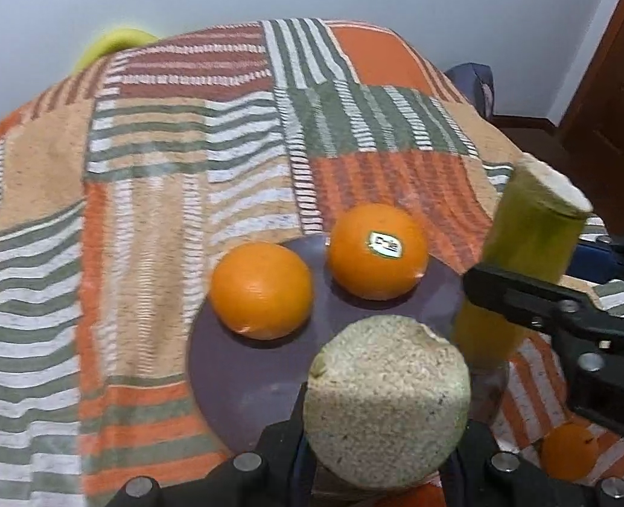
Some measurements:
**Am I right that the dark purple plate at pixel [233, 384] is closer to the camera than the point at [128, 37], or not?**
yes

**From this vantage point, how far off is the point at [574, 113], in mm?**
1575 mm

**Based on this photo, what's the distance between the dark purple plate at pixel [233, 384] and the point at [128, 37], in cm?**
111.0 cm

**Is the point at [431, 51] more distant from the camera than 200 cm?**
no

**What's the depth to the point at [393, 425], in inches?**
2.8 in

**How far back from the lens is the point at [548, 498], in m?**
0.050 m

